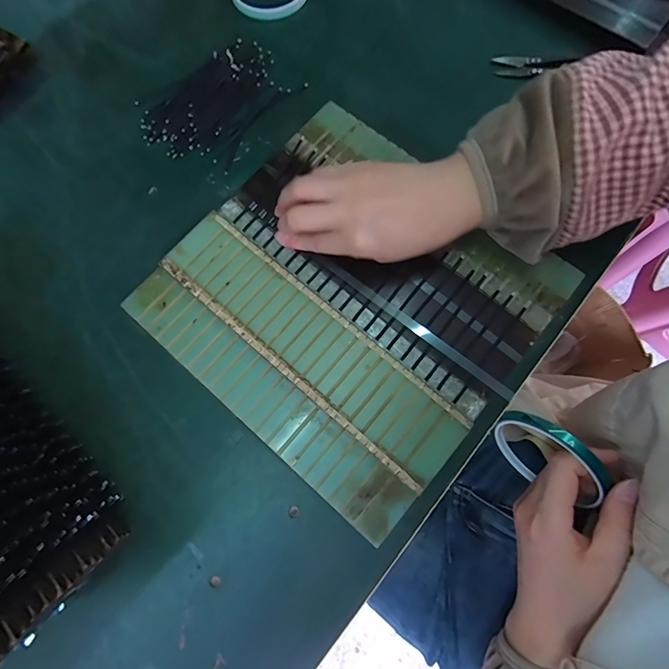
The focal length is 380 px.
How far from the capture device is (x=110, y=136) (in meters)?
0.352

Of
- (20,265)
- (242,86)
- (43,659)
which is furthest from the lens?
(242,86)

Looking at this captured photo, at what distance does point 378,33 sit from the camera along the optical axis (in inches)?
15.04

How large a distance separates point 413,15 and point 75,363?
0.453m

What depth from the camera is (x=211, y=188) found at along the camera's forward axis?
0.338 meters

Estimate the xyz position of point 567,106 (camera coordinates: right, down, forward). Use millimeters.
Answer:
(140, -137, 226)

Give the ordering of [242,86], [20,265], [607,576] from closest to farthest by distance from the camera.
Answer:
[607,576], [20,265], [242,86]

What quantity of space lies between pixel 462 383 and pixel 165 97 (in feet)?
1.227

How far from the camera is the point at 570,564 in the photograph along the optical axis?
0.768ft

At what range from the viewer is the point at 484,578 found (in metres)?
0.348

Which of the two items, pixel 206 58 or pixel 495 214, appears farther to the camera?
pixel 206 58

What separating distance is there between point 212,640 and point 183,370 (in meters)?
0.185

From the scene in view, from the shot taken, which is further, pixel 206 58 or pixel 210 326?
pixel 206 58

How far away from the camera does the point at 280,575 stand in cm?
25.8

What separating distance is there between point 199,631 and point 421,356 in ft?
0.800

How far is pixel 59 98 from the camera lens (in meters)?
0.363

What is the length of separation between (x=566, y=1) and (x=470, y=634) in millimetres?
603

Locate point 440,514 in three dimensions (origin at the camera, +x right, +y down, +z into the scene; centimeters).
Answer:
(11.4, 19.5, 40.8)

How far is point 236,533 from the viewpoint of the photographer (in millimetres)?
268

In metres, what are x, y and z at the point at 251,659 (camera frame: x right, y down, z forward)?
(-0.054, 0.212, 0.246)

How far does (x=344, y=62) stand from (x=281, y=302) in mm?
263

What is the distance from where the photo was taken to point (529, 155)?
0.760ft

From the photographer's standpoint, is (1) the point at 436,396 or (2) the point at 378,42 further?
(2) the point at 378,42
